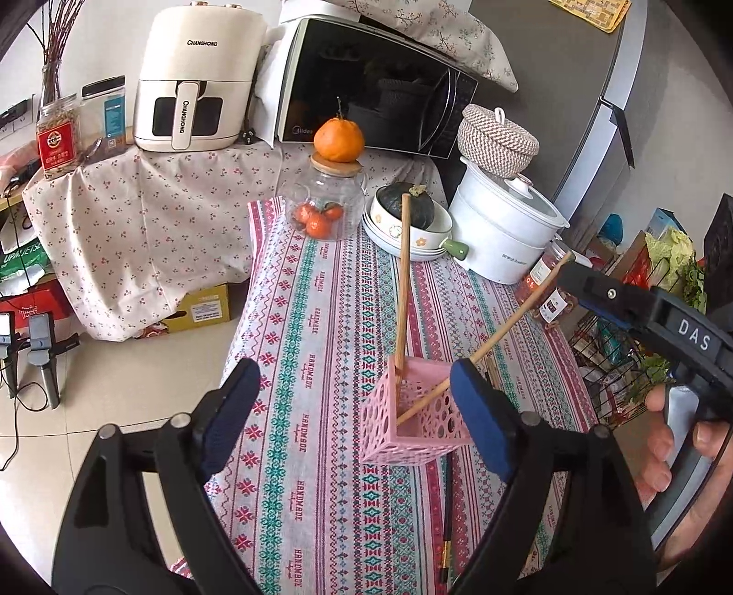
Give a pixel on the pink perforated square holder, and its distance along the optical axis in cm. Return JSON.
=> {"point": [415, 412], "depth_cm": 22.4}
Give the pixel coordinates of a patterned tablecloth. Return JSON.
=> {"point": [330, 320]}
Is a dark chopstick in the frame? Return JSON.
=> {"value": true}
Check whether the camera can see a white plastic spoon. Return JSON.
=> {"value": false}
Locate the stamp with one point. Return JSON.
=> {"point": null}
